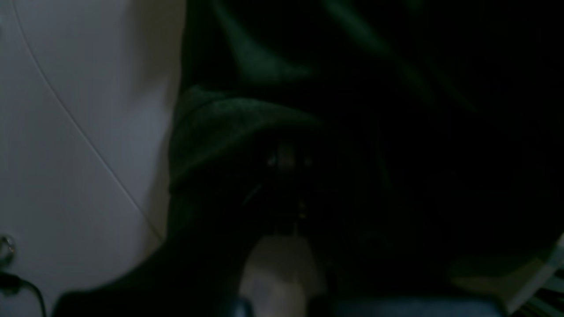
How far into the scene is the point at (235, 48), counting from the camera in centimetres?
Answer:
13.1
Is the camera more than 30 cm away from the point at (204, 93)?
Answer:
no
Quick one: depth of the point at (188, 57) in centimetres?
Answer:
13.9
